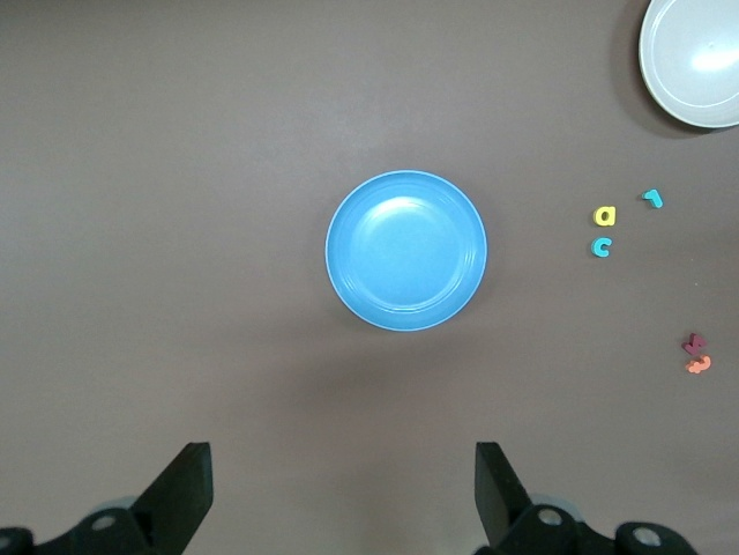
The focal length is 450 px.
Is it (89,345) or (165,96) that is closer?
(165,96)

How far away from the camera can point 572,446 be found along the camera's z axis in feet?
2.03

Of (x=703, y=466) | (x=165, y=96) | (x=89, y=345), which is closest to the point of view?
(x=165, y=96)

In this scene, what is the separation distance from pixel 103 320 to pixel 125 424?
0.477ft

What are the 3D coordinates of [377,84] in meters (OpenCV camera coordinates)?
(0.005, -0.239, 0.539)

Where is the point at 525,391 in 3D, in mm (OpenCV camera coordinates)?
(207, 147, 605)

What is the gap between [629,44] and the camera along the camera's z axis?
0.54 metres

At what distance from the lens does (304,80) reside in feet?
1.76

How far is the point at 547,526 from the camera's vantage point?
100mm

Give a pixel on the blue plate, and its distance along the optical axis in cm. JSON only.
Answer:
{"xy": [405, 249], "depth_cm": 56.5}

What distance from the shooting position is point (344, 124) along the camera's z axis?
54.6 cm

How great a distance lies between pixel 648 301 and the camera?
1.933 feet

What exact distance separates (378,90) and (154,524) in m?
0.52

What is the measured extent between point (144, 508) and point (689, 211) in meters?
0.67

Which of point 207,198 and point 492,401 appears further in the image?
point 492,401

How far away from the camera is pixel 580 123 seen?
1.811 ft

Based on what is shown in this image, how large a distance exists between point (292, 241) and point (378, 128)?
0.17m

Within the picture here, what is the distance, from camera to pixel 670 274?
1.916 feet
